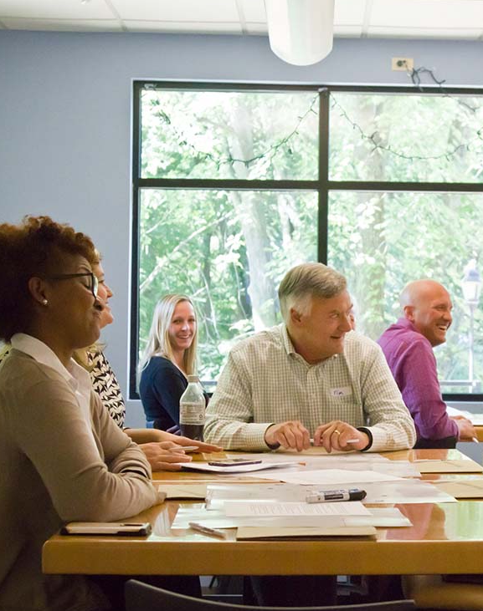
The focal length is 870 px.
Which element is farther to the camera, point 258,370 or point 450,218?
point 450,218

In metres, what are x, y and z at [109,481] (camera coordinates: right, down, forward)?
(-0.25, 0.33, 1.62)

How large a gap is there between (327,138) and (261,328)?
1.45 m

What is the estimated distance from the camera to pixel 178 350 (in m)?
4.62

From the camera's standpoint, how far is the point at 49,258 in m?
1.86

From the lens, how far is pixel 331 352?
9.53ft

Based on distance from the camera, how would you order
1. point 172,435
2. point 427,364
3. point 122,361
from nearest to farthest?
point 172,435, point 427,364, point 122,361

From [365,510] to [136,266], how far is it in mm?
4664

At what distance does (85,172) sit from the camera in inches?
241

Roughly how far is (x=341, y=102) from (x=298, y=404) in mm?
3823

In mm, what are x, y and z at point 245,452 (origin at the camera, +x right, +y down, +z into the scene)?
(13, 450, 2646)

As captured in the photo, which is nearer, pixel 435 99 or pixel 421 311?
pixel 421 311

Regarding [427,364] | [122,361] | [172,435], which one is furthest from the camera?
[122,361]

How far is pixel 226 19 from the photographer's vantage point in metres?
5.76

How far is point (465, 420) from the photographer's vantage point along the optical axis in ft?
12.8

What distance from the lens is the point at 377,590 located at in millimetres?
2535

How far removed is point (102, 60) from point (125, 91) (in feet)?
0.89

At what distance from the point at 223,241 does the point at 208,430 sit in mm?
3582

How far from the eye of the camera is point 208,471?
223cm

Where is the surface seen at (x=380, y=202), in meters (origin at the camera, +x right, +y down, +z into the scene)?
(1.01, -0.75, 6.29)

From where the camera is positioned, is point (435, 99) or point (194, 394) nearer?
point (194, 394)

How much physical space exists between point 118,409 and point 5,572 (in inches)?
61.6

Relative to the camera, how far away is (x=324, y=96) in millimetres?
6213
